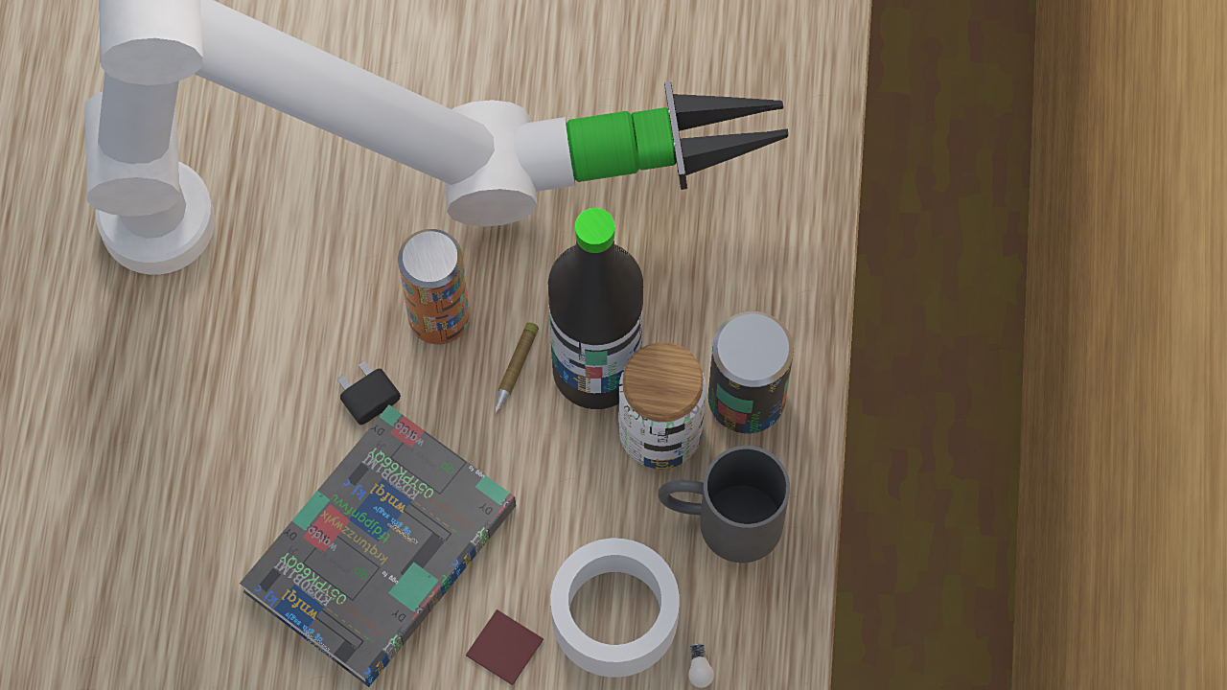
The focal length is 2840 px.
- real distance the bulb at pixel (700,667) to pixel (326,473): 0.36 metres.
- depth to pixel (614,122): 2.38 metres.
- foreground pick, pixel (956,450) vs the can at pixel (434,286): The can at pixel (434,286).
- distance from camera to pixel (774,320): 2.32 metres.
